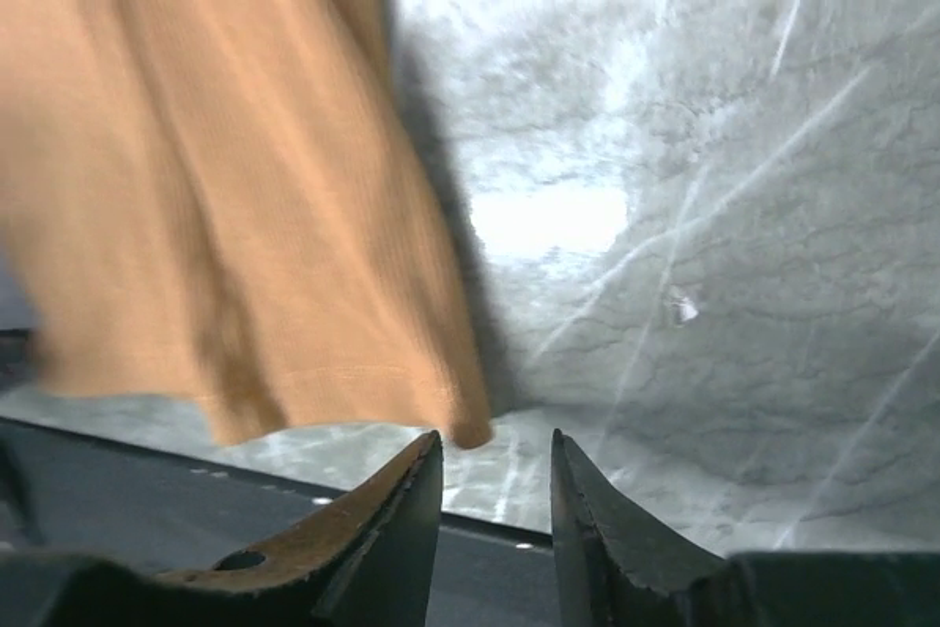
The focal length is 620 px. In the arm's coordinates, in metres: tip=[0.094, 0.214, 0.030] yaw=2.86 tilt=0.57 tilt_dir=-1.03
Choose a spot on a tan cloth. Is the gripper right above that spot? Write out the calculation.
Tan cloth: at (222, 224)
Spot straight below the gripper: (531, 408)
Error right in the picture ~ -0.090 m
Error up in the picture ~ 0.043 m
Picture right, in the arm's axes = (cos(yaw), sin(yaw)) = (cos(2.86), sin(2.86)) = (-0.961, 0.278)
Picture up, in the arm's axes = (-sin(yaw), cos(yaw)) = (-0.278, -0.961)
Move = error right * picture right + error up * picture up = -0.090 * (-0.961, 0.278) + 0.043 * (-0.278, -0.961) = (0.075, -0.066) m
New position = tip + move = (0.094, 0.214) + (0.075, -0.066) = (0.169, 0.148) m
Distance to move = sqrt(0.075**2 + (-0.066)**2) = 0.100 m
Lined up (within 0.02 m)? 0.100 >= 0.02, so no
